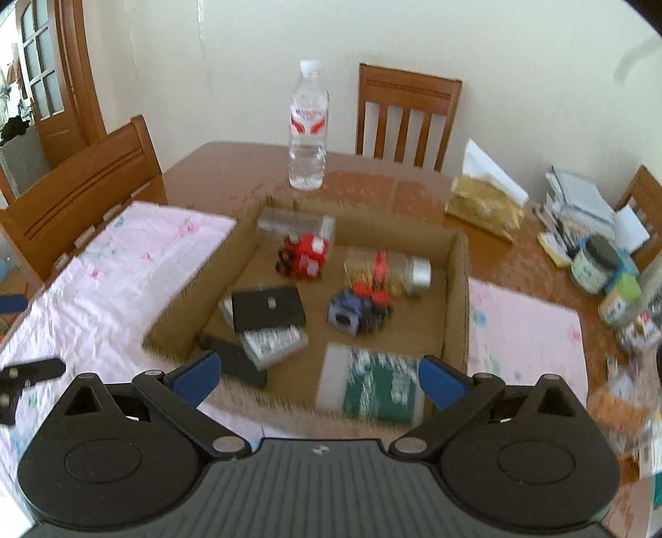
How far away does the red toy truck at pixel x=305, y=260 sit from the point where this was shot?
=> 32.3 centimetres
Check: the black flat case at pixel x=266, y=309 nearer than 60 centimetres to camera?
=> yes
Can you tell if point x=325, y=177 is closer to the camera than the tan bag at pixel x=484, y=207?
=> no
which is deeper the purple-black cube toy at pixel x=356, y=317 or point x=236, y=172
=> point x=236, y=172
